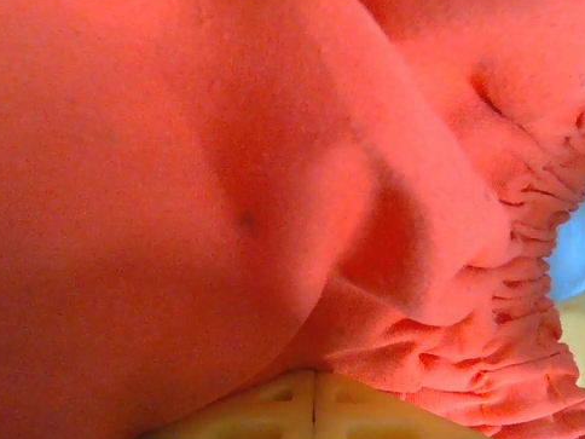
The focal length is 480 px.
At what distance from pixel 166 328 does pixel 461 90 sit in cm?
6.5

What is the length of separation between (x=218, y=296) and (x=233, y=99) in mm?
29

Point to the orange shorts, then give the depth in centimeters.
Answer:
(173, 171), 6.6 centimeters

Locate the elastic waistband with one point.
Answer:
(526, 250)

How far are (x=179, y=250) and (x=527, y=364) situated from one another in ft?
0.255

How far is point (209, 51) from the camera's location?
64 millimetres

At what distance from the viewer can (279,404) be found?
0.250 feet

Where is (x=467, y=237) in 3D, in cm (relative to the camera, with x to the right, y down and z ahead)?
(3.0, 0.3, 8.0)

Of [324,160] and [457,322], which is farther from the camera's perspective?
[457,322]

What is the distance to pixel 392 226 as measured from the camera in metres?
0.077

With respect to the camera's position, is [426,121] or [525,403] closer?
[426,121]

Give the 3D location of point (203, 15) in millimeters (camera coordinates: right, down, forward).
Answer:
(-12, -27, 62)

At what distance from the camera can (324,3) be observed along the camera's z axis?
6.3 centimetres

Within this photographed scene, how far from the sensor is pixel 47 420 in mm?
62

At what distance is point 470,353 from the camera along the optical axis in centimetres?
9.4

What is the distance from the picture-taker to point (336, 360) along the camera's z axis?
87 mm

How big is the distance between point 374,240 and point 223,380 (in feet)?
0.109

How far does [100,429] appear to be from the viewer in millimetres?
65
